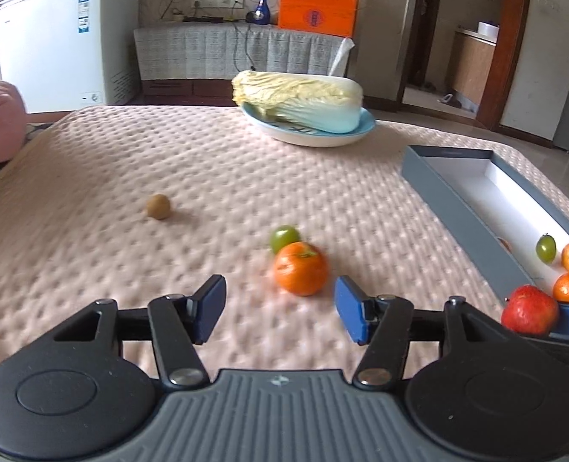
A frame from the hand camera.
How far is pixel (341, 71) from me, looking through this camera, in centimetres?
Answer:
about 156.0cm
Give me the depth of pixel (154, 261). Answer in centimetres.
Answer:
about 24.0cm
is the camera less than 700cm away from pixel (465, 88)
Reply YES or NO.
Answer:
YES
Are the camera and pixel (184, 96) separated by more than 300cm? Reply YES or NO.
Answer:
NO
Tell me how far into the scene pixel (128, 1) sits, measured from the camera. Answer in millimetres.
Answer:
about 1350mm
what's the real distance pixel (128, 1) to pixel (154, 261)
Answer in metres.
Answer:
about 1.948m
